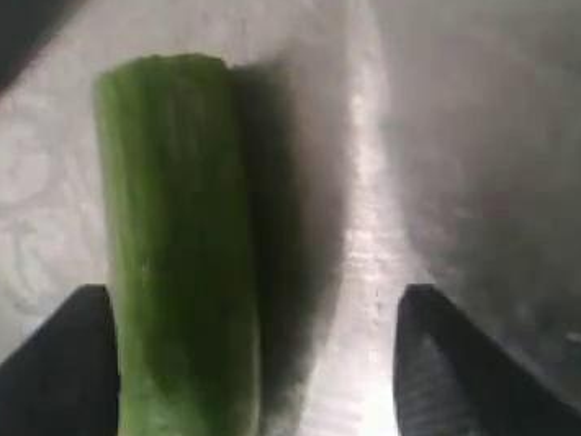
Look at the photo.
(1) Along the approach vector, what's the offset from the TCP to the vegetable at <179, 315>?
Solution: 0.9 cm.
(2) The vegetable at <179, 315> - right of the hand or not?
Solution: No.
